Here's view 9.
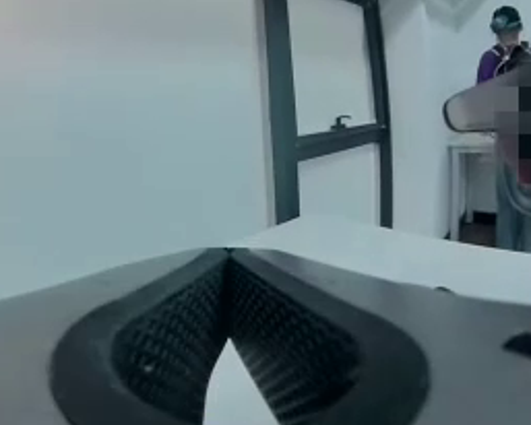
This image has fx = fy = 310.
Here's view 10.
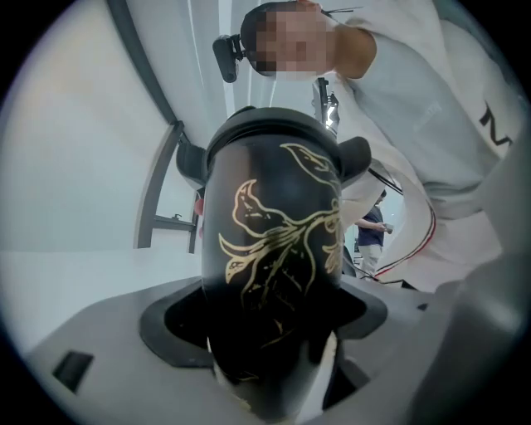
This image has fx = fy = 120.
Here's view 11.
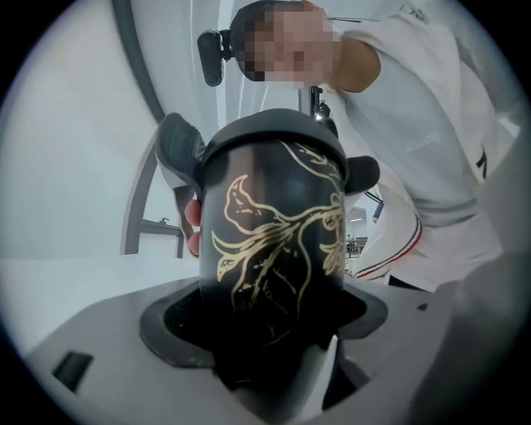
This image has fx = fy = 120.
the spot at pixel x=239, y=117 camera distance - 101.6 centimetres
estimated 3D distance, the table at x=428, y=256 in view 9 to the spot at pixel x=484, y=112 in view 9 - 54.2 centimetres
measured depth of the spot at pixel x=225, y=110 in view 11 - 94.5 centimetres
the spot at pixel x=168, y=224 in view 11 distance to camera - 121.1 centimetres
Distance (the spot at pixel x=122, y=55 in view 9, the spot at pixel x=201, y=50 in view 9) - 29.1 centimetres
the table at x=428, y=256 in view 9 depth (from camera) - 64.5 centimetres
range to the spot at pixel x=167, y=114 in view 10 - 70.4 centimetres
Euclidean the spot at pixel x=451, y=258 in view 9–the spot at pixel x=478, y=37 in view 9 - 240.6 centimetres
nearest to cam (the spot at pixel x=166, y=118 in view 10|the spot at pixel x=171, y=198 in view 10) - the spot at pixel x=166, y=118 in view 10
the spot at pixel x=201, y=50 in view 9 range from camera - 94.8 centimetres
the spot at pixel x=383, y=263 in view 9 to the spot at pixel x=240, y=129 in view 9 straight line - 71.8 centimetres
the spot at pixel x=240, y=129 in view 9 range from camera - 114.0 centimetres
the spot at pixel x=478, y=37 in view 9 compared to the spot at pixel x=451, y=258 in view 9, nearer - the spot at pixel x=451, y=258 in view 9
